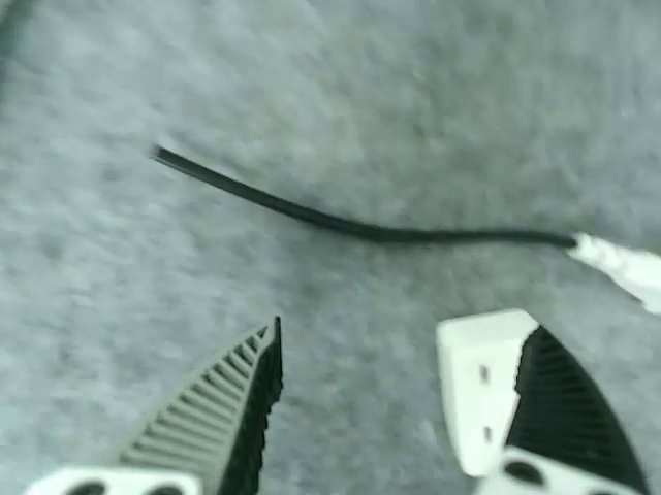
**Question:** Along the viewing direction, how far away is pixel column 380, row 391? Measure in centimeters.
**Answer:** 15.7 cm

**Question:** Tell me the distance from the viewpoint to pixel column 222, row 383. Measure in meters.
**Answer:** 0.097 m

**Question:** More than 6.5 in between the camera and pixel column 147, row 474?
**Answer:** nope

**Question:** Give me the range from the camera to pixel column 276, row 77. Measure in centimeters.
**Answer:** 12.0 cm

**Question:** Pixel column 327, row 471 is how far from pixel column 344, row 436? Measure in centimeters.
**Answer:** 1.7 cm

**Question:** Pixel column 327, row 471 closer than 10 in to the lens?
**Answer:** yep

